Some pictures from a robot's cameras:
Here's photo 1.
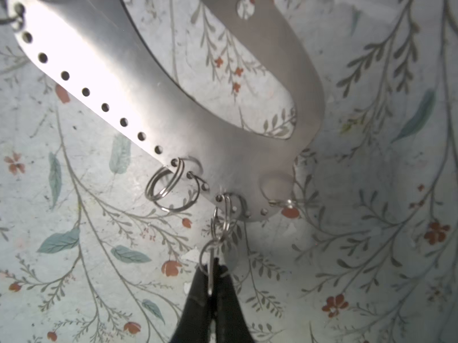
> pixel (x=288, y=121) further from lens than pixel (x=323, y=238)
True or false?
false
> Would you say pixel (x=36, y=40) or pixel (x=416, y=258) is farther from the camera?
pixel (x=416, y=258)
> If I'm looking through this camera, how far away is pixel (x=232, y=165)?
roughly 10.4 cm
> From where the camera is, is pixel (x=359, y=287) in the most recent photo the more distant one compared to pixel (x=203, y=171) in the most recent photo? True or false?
true
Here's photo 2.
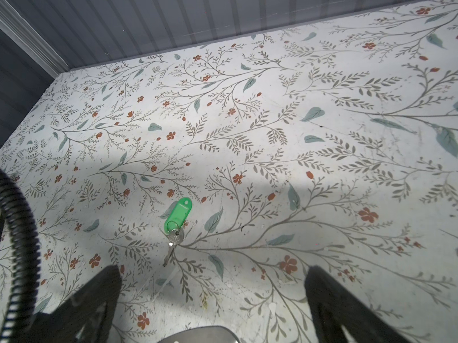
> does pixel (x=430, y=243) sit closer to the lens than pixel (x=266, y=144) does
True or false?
true
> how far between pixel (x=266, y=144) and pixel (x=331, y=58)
roughly 17.5 cm
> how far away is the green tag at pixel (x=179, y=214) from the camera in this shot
roughly 24.8 cm
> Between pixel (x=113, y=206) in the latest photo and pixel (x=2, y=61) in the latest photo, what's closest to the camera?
pixel (x=113, y=206) in the latest photo
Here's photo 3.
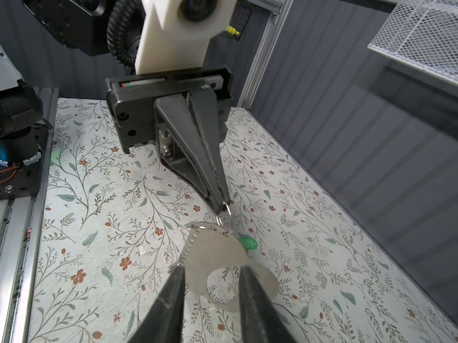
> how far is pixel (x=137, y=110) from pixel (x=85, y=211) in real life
roughly 31.2 cm
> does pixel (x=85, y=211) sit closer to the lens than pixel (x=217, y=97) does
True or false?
false
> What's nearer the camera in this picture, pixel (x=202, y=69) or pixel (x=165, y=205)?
pixel (x=202, y=69)
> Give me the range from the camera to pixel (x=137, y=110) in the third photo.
roughly 12.8 cm
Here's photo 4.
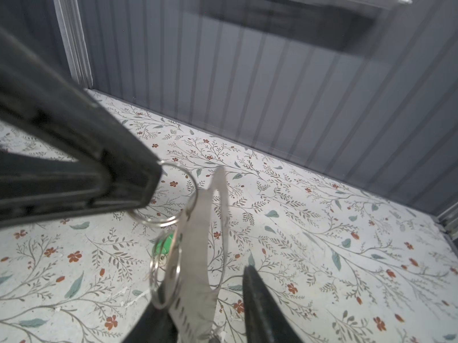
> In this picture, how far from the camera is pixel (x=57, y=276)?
roughly 24.2 cm
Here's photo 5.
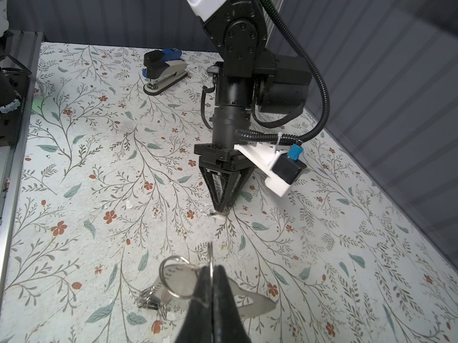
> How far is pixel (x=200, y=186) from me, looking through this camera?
roughly 36.0 cm
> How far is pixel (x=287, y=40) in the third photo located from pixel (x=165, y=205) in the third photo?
roughly 73.6 cm
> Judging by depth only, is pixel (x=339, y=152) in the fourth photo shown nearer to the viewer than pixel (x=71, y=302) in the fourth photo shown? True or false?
false
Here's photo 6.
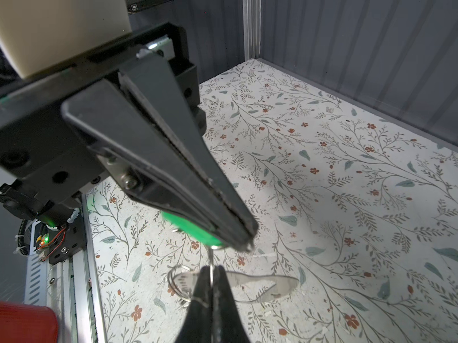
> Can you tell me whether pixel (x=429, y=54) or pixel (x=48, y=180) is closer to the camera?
pixel (x=48, y=180)
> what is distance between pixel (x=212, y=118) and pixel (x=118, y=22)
roughly 50.8 cm
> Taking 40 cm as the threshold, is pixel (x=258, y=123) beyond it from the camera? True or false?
true
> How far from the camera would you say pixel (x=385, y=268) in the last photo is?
roughly 31.6 cm
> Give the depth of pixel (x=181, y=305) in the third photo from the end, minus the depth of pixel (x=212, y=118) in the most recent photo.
-51.1 cm
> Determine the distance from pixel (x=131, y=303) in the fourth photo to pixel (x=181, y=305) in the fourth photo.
roughly 23.2 cm
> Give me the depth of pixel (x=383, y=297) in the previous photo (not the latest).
roughly 34.7 cm
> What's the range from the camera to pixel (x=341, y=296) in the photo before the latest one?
roughly 32.4 cm
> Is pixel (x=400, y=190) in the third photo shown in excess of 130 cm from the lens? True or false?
false
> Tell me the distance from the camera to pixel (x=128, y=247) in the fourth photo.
roughly 29.3 cm
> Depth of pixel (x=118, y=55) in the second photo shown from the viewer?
roughly 53.6 cm
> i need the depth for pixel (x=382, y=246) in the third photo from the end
roughly 42.1 cm
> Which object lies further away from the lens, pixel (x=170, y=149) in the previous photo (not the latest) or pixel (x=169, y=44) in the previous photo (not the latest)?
pixel (x=169, y=44) in the previous photo (not the latest)
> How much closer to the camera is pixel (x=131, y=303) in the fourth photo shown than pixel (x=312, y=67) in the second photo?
6.8 cm
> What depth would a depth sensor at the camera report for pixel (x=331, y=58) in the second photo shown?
roughly 31.0 cm
